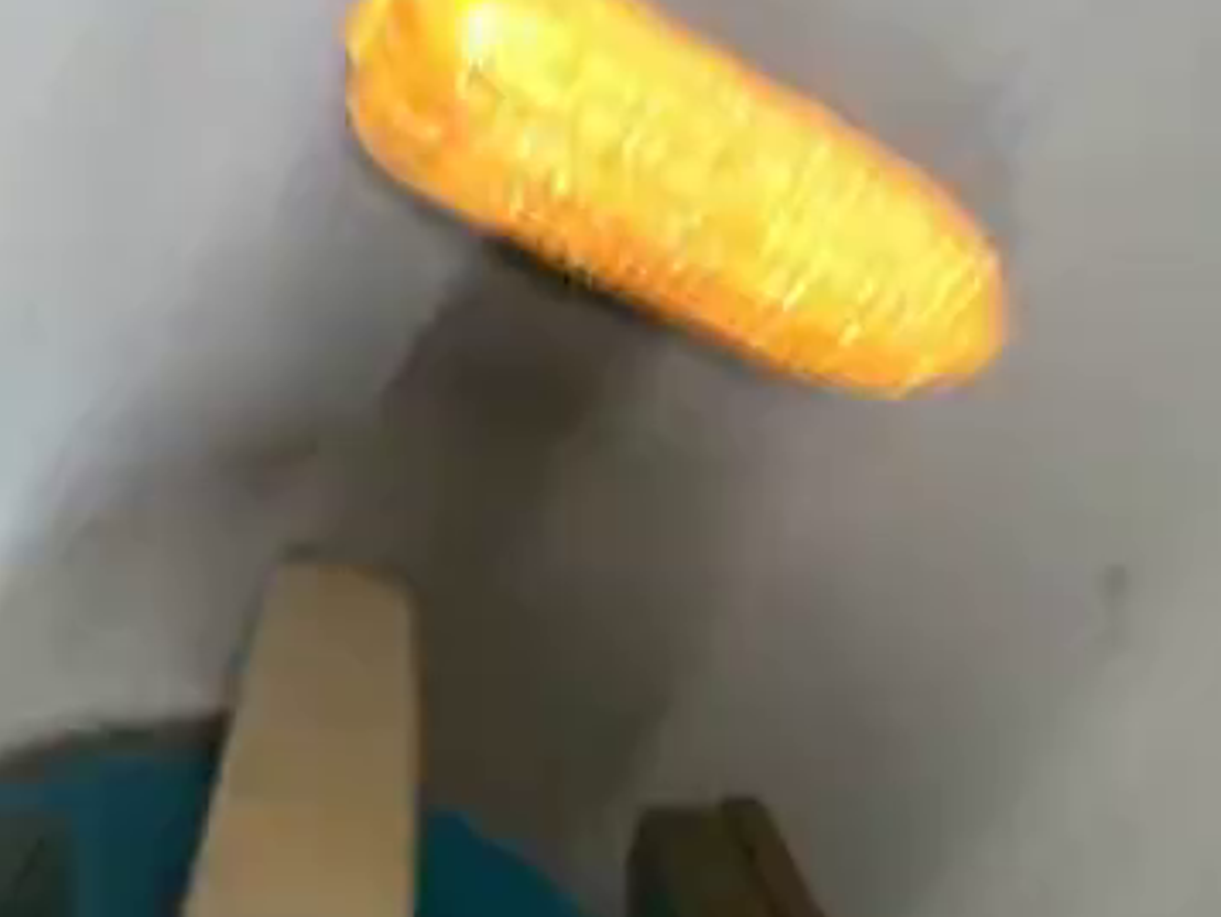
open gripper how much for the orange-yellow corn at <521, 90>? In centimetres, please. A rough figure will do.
4 centimetres
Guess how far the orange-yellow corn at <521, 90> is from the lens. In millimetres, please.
210 millimetres
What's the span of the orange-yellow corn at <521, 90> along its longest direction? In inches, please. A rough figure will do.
5 inches
